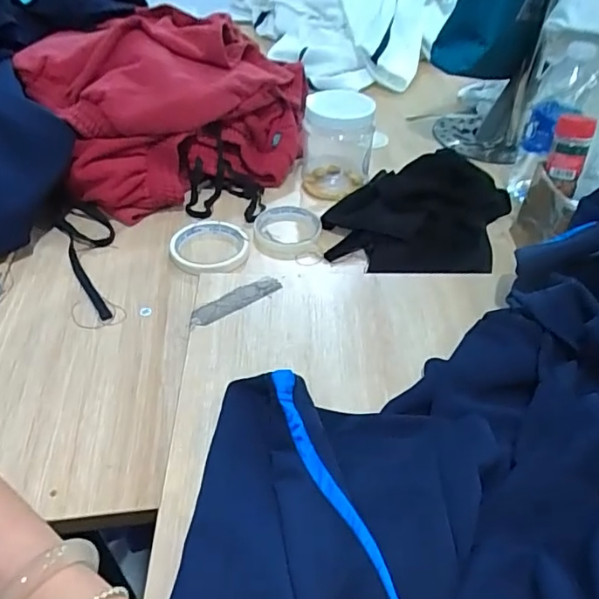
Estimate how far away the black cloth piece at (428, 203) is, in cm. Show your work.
Endpoints: (323, 214), (510, 212)
Actual span ≈ 24.0 cm
Span in the image = √((510 - 323)² + (214 - 212)²) = 187 px
Focal length ≈ 530 px
Distance = focal length × actual span / span in the image = 530 × 24.0 / 187 = 68.0 cm
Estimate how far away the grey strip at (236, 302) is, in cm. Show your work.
Endpoints: (190, 323), (278, 280)
Actual span ≈ 9.9 cm
Span in the image = √((278 - 190)² + (323 - 280)²) = 98 px
Distance = focal length × actual span / span in the image = 530 × 9.9 / 98 = 53.5 cm
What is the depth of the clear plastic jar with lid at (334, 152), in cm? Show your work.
Endpoints: (341, 89), (333, 201)
Actual span ≈ 15.7 cm
Span in the image = √((341 - 333)² + (201 - 89)²) = 112 px
Distance = focal length × actual span / span in the image = 530 × 15.7 / 112 = 74.3 cm
